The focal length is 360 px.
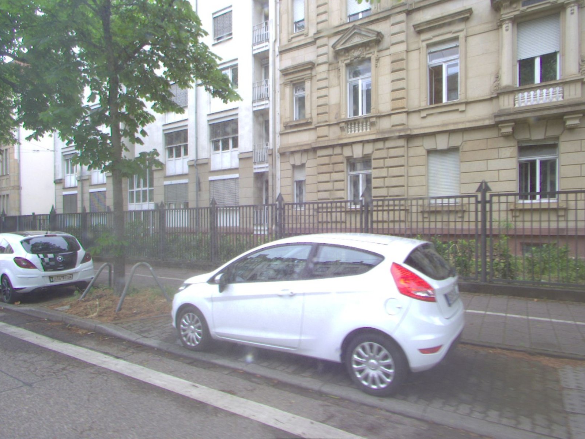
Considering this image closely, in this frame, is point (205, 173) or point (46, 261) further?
point (205, 173)

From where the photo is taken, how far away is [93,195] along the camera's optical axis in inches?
1038

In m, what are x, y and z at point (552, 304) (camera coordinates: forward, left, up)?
(6.22, -4.63, -1.45)

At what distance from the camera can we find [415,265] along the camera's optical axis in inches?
135

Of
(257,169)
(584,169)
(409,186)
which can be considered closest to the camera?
(584,169)

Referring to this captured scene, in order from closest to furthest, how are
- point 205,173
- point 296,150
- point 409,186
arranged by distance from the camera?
1. point 409,186
2. point 296,150
3. point 205,173

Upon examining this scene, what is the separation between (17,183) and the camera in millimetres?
33242

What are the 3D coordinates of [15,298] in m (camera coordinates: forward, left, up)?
(7.81, 5.89, -1.62)

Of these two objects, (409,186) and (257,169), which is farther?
(257,169)

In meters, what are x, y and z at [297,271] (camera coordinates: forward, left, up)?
(5.47, -0.08, -0.76)

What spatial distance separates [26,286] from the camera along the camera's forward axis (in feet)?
25.4

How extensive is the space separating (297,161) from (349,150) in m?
2.71

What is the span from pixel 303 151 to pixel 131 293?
11.0 m

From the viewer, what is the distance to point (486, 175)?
12.4m

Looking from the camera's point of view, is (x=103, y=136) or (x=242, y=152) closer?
(x=103, y=136)

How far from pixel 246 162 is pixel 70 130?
39.3ft

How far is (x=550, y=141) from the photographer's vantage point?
1152 cm

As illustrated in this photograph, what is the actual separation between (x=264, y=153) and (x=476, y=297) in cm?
1283

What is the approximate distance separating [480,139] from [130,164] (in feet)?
37.1

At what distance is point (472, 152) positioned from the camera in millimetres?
12614

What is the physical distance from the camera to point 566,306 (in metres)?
6.12

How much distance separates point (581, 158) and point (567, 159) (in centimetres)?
35

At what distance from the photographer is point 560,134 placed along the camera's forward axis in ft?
36.8
